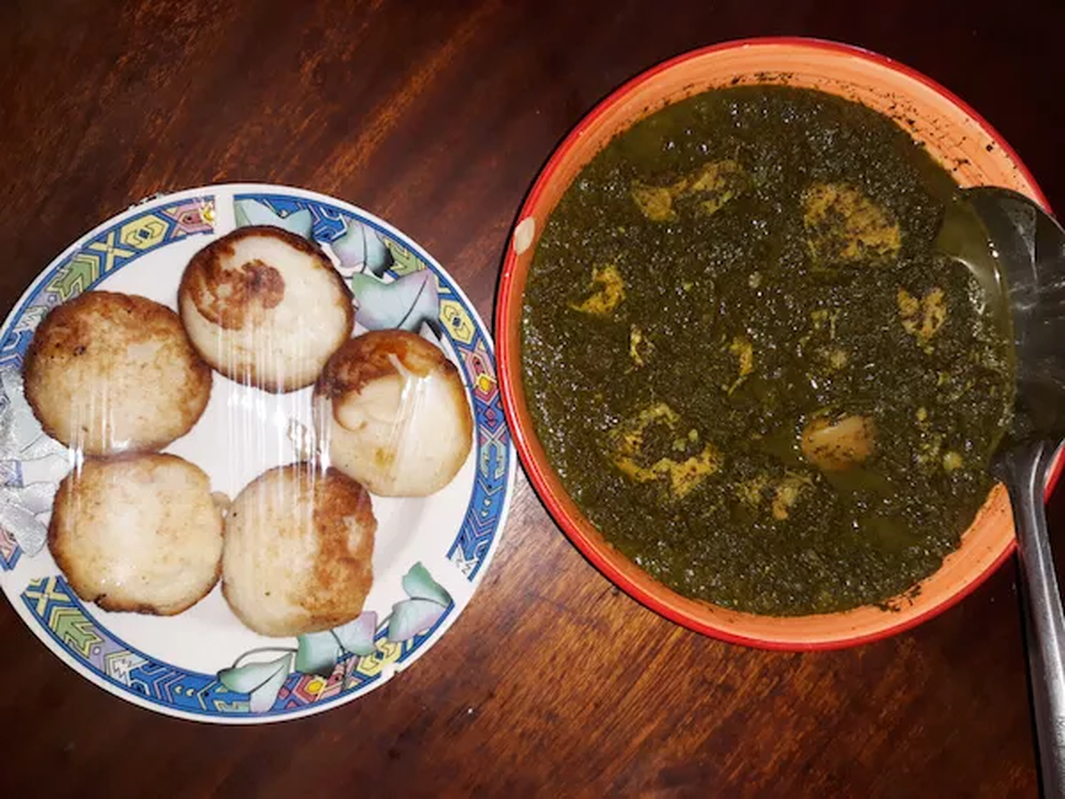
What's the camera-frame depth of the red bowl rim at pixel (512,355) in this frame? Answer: roughly 37.8 centimetres
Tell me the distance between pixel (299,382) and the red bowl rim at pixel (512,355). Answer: roughly 9.3 centimetres
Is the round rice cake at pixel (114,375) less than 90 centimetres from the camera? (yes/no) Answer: yes
